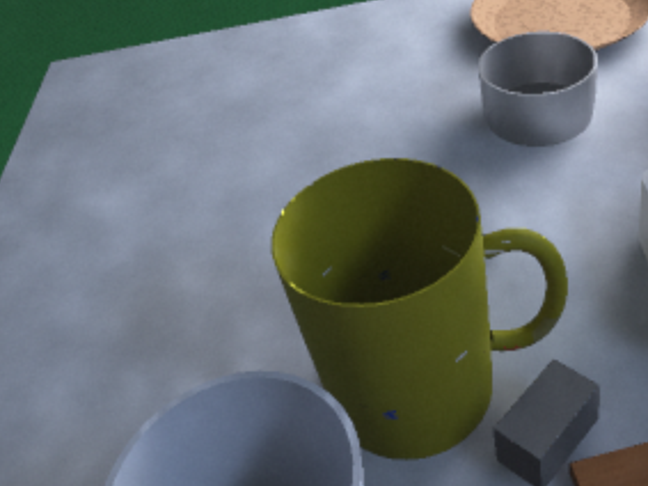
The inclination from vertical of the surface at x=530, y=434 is 89 deg.
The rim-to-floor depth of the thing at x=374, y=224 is 10.6 centimeters.
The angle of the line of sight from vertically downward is 47 deg.
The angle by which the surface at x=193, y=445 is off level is 81 deg.
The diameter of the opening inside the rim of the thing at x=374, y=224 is 8.6 centimeters.
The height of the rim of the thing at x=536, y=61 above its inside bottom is 4.1 centimeters.
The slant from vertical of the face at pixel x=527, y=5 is 89 deg.
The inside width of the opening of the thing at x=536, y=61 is 7.6 centimeters.
